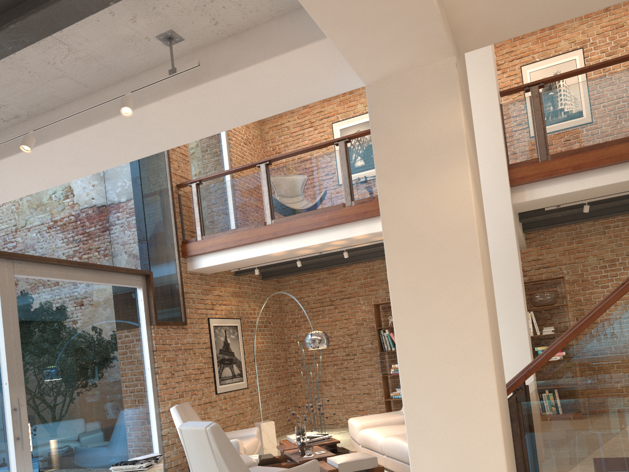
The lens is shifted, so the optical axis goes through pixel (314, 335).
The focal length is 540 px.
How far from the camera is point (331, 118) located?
10021 mm

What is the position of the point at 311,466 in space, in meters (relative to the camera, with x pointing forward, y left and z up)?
(4.59, 0.02, -1.12)

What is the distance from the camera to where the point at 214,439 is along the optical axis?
165 inches

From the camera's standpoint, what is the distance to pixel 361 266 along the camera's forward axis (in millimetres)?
9825

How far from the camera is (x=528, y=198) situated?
235 inches

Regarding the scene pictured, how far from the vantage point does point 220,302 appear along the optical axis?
8587mm

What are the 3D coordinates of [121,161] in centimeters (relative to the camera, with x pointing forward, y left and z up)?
(359, 129, 117)

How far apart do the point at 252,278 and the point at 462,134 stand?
7.32 metres

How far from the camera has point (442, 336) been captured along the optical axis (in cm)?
254

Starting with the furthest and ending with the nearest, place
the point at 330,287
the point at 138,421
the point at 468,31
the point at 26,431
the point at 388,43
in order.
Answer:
the point at 330,287
the point at 138,421
the point at 26,431
the point at 468,31
the point at 388,43

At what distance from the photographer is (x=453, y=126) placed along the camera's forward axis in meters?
2.50

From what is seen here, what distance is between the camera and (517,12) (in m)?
2.41

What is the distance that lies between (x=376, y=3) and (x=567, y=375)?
1961mm

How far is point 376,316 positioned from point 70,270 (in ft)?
16.7

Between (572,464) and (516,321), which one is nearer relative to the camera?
(572,464)

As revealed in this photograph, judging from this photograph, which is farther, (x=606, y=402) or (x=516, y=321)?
(x=516, y=321)

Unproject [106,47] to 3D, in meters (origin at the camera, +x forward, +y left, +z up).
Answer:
(2.62, 1.02, 1.41)

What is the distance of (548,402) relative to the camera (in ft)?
9.22

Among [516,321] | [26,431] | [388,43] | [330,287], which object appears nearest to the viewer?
[388,43]

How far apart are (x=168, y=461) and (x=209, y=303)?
8.27 feet

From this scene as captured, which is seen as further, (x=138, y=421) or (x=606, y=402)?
(x=138, y=421)

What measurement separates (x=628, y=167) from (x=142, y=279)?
5815 millimetres

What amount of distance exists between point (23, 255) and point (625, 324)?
17.3ft
